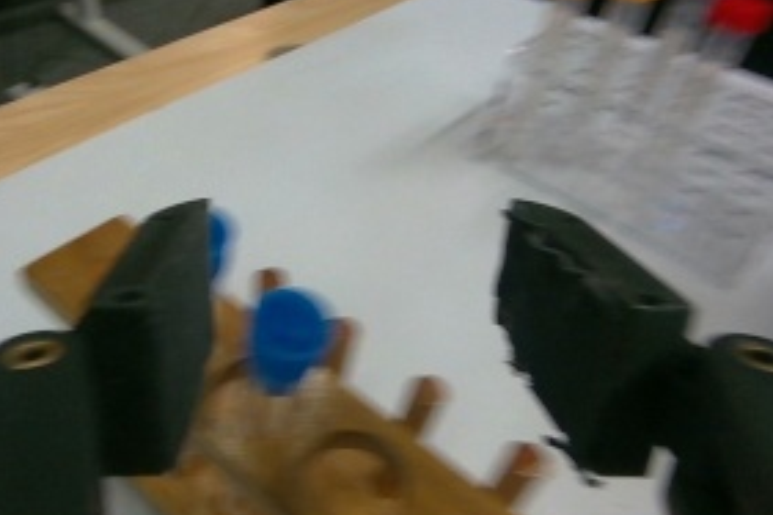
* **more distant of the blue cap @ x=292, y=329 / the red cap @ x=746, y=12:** The red cap
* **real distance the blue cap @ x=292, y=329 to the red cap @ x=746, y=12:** 266 mm
